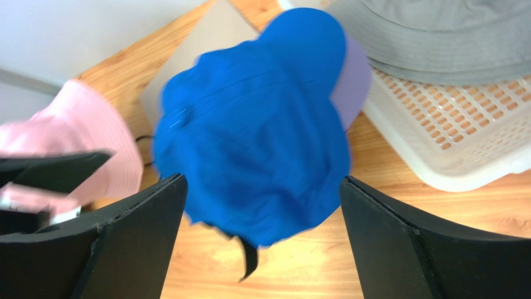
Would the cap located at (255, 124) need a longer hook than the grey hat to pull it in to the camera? no
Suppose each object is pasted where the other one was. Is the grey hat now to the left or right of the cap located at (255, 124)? left
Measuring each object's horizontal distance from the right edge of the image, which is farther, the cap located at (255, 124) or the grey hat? the cap
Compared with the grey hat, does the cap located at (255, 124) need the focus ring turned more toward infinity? no
